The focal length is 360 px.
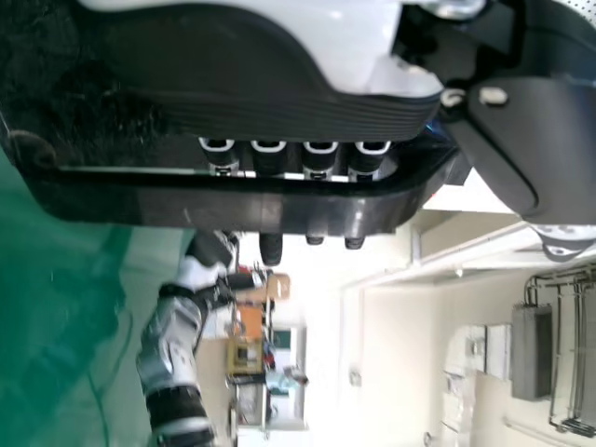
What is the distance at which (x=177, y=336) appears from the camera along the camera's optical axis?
0.360 metres

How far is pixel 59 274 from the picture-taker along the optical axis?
268mm

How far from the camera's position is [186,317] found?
373 mm

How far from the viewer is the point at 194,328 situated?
37.9 cm

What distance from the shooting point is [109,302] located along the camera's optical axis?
35.9 centimetres

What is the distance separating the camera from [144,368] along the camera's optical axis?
1.110 ft

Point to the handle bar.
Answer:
[223,202]

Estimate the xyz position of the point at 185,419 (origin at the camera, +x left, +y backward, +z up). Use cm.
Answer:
(12.0, -31.0, -20.5)

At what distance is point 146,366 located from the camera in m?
0.338

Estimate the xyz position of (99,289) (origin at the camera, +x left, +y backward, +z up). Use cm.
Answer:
(21.9, -33.7, -8.0)

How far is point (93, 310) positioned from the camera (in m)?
0.325
